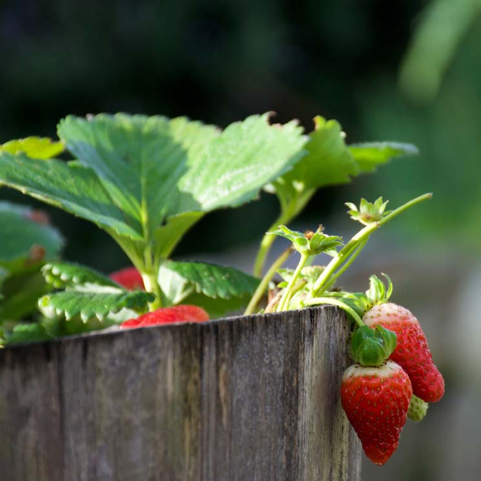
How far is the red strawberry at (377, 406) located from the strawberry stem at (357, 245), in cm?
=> 7
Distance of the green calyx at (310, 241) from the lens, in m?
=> 0.44
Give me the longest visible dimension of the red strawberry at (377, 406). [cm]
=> 4
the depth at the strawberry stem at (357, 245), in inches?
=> 18
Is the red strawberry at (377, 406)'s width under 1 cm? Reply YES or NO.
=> NO.
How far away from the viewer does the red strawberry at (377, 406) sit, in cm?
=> 44
